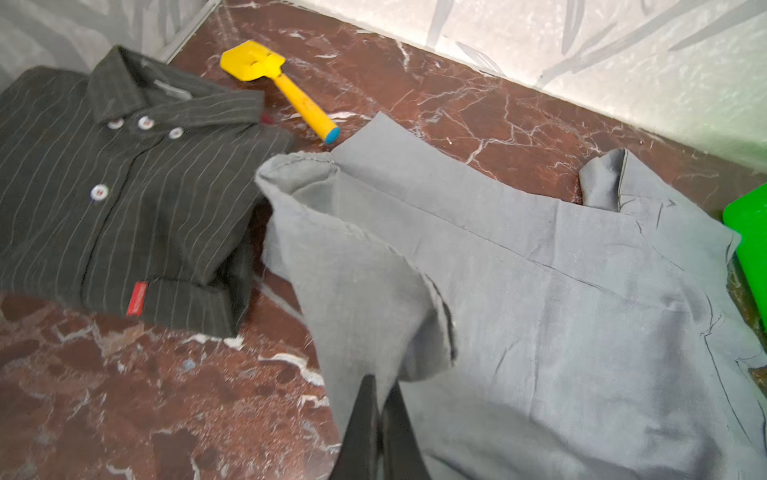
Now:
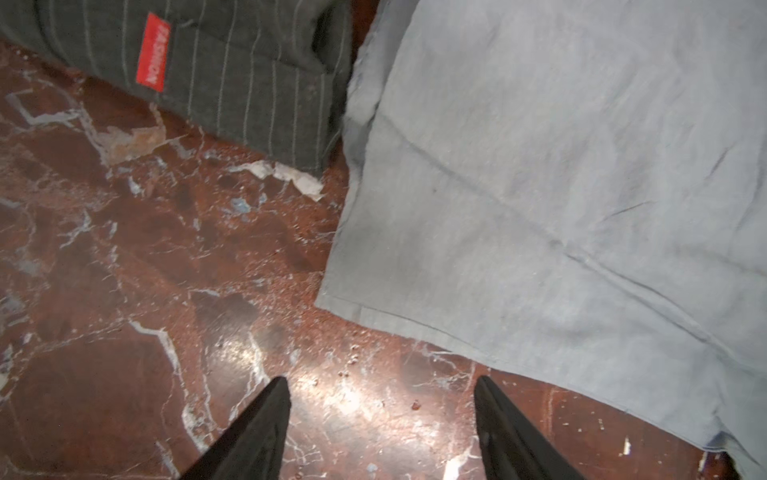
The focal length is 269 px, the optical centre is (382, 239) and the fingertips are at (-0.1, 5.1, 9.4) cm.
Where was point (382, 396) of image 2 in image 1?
out of view
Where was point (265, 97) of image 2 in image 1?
[197, 304]
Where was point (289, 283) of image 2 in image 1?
[220, 412]
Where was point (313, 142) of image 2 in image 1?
[224, 323]
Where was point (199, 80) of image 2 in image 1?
[162, 303]
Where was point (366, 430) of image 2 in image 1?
out of view
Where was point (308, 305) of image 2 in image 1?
[234, 427]
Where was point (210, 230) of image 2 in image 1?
[168, 386]
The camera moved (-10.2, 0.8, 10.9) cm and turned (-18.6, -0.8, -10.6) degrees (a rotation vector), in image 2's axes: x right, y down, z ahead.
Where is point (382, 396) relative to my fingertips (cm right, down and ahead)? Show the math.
In image 1: out of view, so can't triangulate
Estimated depth ≈ 17.2 cm
Right of the camera ≈ 0.0 cm
Down from the camera ≈ 9.4 cm
Offset = (right, down, depth) - fingertips = (0.0, 9.4, 17.2) - (-0.1, 5.1, 9.4) = (0.1, 4.3, 7.8) cm
Is that point where the fingertips would close? no
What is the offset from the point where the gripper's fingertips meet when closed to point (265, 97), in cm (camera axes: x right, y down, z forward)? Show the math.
In image 1: (197, 304)
Lens distortion: small, but non-square pixels can throw off triangulation
Estimated depth ≈ 12.7 cm
Right of the camera ≈ -5.5 cm
Down from the camera ≈ -6.3 cm
Offset = (right, down, depth) - fingertips = (-5.5, -6.3, 12.7) - (-0.1, 5.1, 9.4) = (-5.4, -11.4, 3.3) cm
Is that point where the fingertips would close? no
